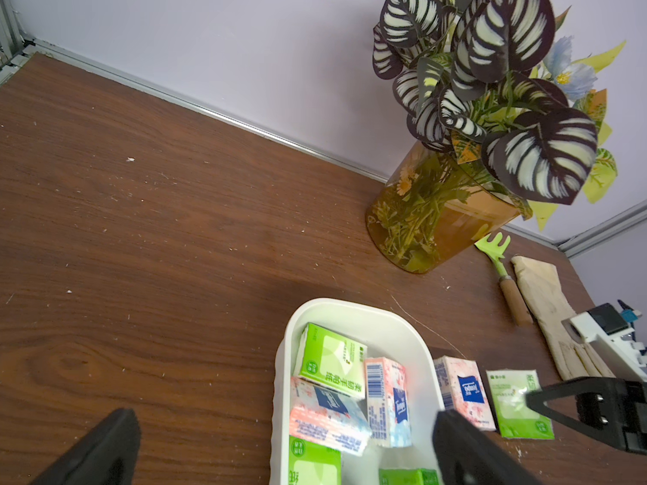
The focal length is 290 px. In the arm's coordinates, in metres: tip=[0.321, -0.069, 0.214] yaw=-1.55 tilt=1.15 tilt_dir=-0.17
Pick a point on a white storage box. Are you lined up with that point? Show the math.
White storage box: pixel (348, 306)
Spot straight below the gripper: (199, 457)
Gap right in the picture: about 0.119 m
Gap up in the picture: about 0.121 m
Picture right, in the arm's axes = (cos(yaw), sin(yaw)) = (cos(-1.55), sin(-1.55)) = (0.021, -1.000)
Picture up, in the arm's axes = (-sin(yaw), cos(yaw)) = (1.000, 0.021)
Move = gap right * picture right + gap up * picture up = 0.119 * (0.021, -1.000) + 0.121 * (1.000, 0.021) = (0.123, -0.116) m
Target = tip + move = (0.321, -0.069) + (0.123, -0.116) = (0.444, -0.185) m
Distance to move = sqrt(0.123^2 + (-0.116)^2) = 0.169 m
Lined up (within 0.02 m)? 0.169 >= 0.02, so no
